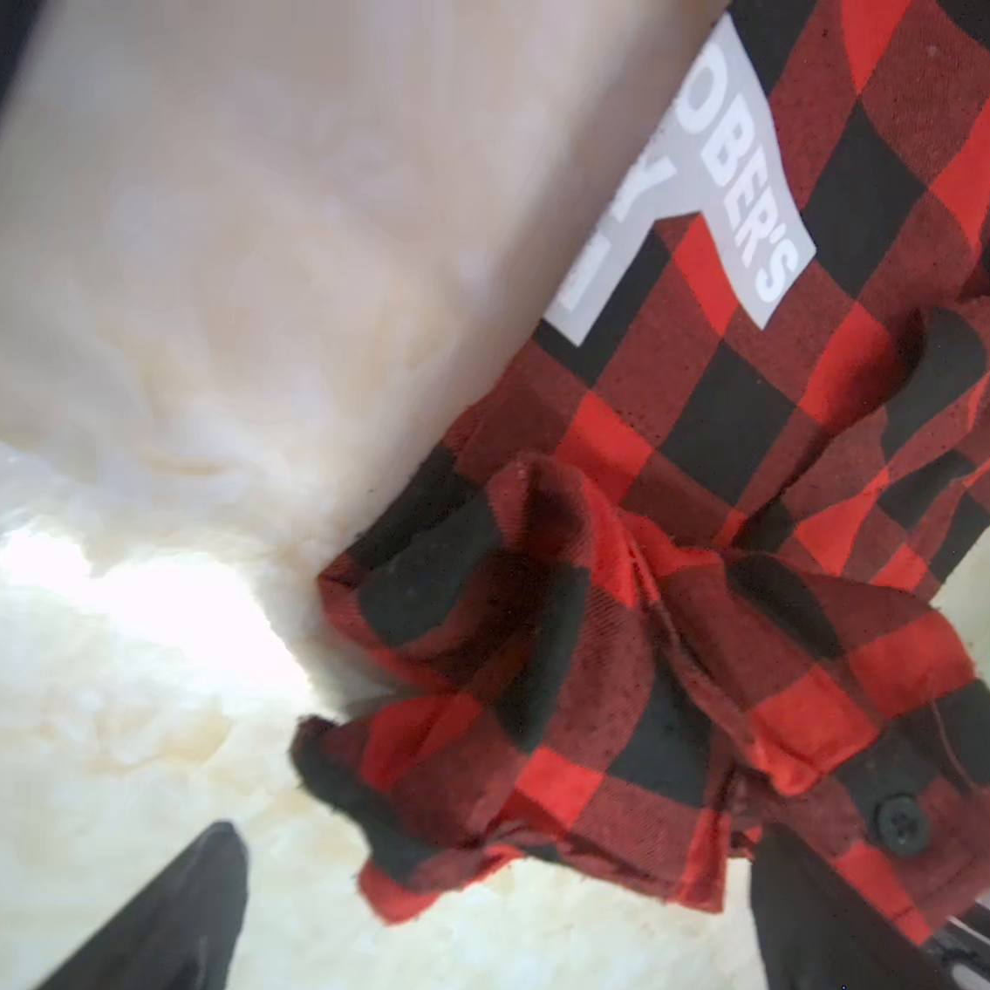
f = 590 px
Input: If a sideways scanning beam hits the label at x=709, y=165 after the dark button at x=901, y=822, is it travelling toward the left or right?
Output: left
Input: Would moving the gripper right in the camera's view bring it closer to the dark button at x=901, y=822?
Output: yes
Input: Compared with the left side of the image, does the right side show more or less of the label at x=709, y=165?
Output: more
